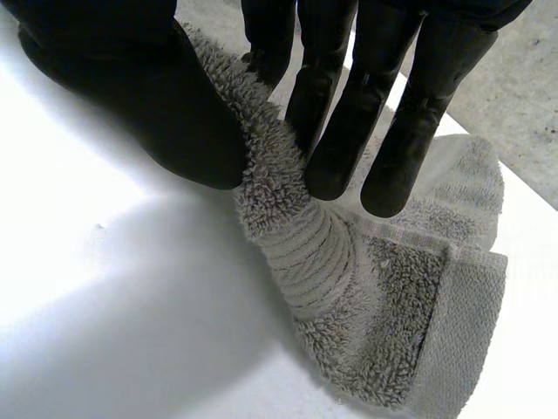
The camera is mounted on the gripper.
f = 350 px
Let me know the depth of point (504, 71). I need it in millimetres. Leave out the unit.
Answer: 540
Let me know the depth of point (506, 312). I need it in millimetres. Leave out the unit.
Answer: 318
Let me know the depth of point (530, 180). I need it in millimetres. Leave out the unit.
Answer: 544
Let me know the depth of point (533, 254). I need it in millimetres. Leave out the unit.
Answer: 397
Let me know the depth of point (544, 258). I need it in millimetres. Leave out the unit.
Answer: 401
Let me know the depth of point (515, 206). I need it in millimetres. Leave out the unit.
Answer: 458
